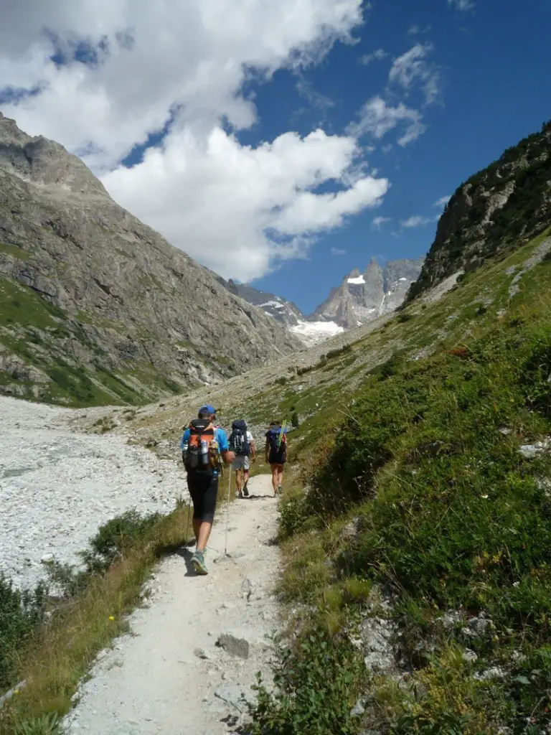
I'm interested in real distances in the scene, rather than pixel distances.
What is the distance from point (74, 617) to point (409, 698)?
7213mm

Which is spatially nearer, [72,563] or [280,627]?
[280,627]

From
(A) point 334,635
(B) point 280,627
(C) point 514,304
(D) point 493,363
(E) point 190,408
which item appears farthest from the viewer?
(E) point 190,408

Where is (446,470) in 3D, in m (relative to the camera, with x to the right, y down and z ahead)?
(2.67, 1.61, 6.85)

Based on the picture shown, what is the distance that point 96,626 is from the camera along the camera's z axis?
736 cm

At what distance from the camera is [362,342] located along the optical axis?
54.6 m

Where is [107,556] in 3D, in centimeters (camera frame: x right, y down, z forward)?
(-575, 646, 1498)

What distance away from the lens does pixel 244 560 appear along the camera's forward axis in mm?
9891

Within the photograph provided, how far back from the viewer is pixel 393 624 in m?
5.39

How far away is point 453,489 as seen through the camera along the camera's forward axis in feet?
20.8

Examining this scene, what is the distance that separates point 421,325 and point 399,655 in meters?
40.1

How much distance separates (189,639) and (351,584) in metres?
2.84

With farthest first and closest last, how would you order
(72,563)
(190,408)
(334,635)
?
(190,408)
(72,563)
(334,635)

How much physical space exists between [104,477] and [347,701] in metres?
30.8

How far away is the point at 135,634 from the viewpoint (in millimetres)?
7062

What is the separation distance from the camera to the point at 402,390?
11.3m

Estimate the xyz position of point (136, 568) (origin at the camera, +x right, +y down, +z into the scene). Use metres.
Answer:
(-3.16, 4.57, 10.00)

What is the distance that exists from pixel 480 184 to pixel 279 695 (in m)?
86.5

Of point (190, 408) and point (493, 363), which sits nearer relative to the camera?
point (493, 363)

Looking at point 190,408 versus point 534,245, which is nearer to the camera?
point 534,245

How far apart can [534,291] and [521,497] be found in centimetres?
3040

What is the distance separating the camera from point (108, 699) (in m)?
5.63

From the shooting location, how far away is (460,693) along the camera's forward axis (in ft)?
12.8
